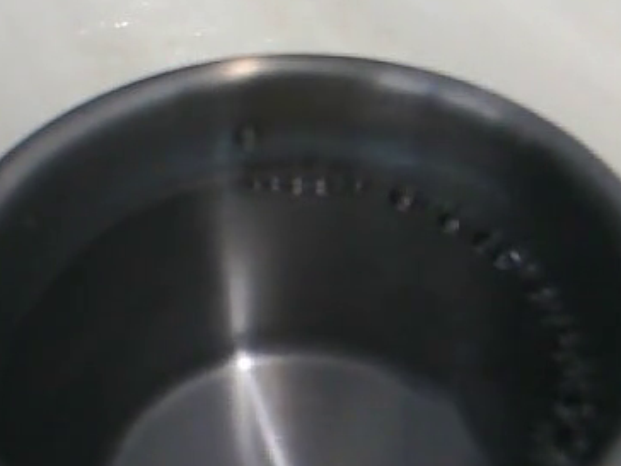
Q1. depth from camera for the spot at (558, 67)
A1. 30.5 cm

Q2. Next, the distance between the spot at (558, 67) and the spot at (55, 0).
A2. 20.3 cm

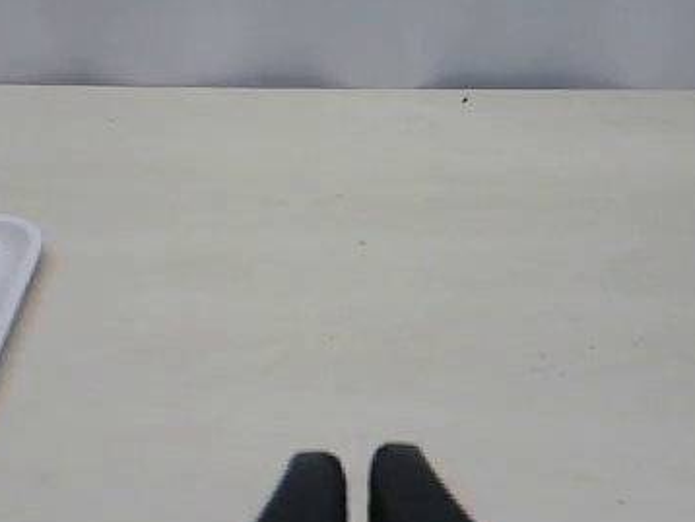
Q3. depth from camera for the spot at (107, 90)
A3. 72.8 cm

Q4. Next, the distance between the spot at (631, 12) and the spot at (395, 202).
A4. 25.5 cm

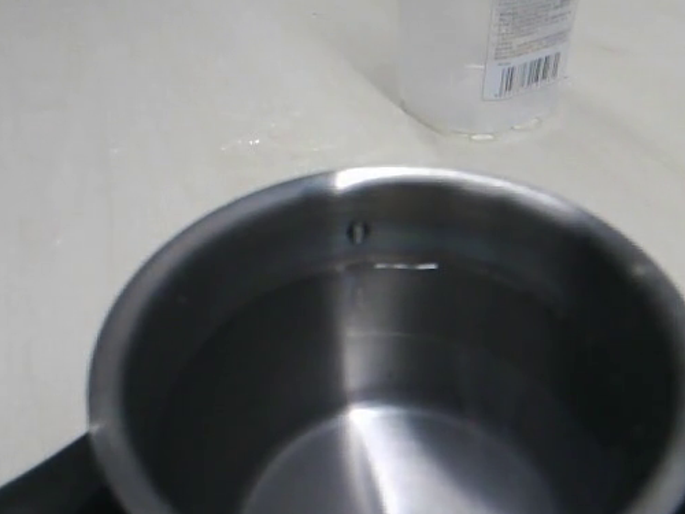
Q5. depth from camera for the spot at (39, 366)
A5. 23.4 cm

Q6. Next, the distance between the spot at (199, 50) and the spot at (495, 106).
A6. 20.1 cm

